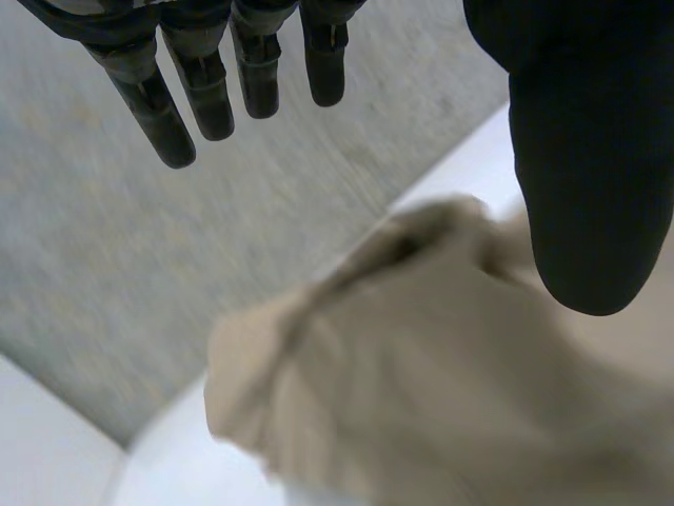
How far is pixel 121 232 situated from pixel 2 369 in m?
0.246

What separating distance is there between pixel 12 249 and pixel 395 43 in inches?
26.02

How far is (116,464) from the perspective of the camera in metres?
0.602

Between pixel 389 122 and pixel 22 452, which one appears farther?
pixel 389 122

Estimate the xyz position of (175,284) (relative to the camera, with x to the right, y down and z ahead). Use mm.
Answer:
(-254, 43, 646)

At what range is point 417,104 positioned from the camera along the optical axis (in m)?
0.708

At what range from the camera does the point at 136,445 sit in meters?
0.633

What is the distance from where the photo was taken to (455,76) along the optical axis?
2.359 ft

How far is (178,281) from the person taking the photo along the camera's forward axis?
64.6cm

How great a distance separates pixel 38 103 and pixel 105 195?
145 millimetres

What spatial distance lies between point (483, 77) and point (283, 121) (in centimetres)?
37.0

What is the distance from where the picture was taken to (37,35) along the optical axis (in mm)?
549

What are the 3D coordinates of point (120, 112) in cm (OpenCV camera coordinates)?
(-31.2, -20.7, 58.9)

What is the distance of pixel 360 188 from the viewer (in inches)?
27.66

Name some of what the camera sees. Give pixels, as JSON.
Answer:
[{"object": "tan shorts", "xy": [442, 359]}]

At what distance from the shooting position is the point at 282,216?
0.674 m

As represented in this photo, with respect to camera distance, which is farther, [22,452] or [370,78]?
[370,78]
